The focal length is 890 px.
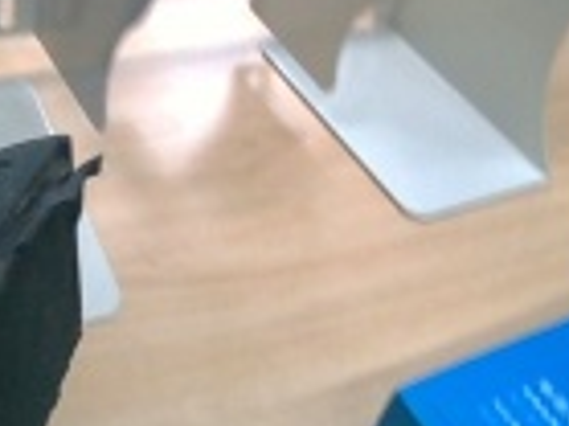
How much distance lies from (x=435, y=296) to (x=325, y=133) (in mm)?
100

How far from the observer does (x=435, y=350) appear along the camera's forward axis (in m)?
0.336

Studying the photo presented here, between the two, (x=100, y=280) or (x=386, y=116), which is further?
(x=386, y=116)

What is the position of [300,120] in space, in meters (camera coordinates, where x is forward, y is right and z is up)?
(0.417, 0.007, 0.044)

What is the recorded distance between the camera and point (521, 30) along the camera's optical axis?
41.7cm

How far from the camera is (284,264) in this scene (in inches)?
13.75

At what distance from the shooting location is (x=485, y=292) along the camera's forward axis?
36.4 cm

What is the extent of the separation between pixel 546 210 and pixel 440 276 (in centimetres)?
7.8

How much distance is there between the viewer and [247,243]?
1.158 ft

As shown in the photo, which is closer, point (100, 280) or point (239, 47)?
point (100, 280)

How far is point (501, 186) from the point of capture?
0.413 metres

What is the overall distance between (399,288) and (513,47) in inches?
5.69

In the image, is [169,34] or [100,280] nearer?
[100,280]

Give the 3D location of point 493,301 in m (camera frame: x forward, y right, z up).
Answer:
(0.361, 0.083, -0.034)

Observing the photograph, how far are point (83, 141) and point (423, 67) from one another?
192 millimetres

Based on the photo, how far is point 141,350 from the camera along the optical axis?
1.004ft

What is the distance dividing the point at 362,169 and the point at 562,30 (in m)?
0.110

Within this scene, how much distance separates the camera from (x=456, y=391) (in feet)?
0.879

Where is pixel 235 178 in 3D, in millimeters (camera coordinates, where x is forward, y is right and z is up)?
(379, -21, 15)

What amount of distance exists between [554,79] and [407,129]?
11.9 cm

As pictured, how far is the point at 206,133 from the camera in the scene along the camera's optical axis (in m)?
0.395
